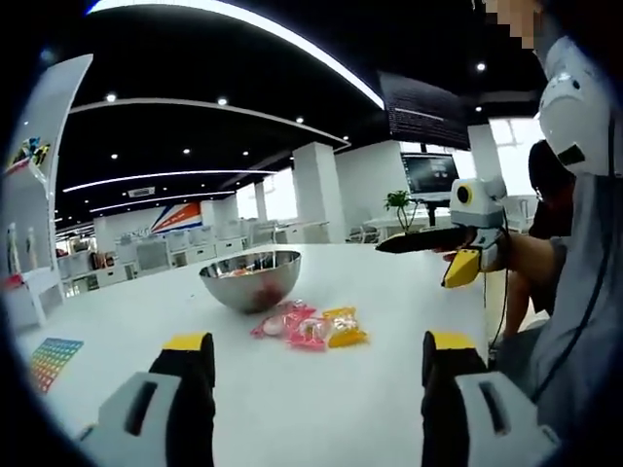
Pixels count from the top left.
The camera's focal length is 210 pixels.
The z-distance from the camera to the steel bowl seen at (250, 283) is 29 cm.
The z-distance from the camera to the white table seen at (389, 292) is 36 cm.
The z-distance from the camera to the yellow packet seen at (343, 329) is 24 cm.
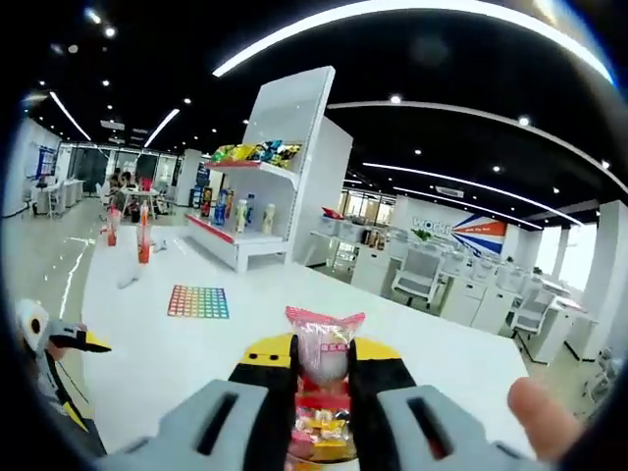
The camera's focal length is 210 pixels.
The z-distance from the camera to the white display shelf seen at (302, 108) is 113 cm.
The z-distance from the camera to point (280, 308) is 71 cm.
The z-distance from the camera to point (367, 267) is 240 cm.
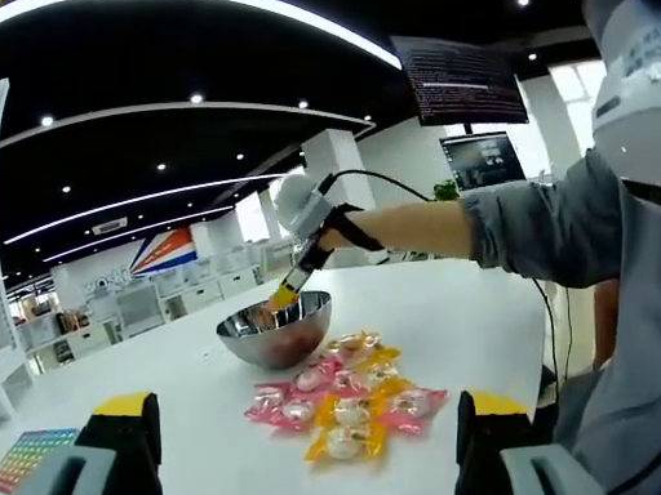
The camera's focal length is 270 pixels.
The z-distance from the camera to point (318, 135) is 461 cm.
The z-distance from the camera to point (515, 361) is 25 cm.
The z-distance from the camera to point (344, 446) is 19 cm.
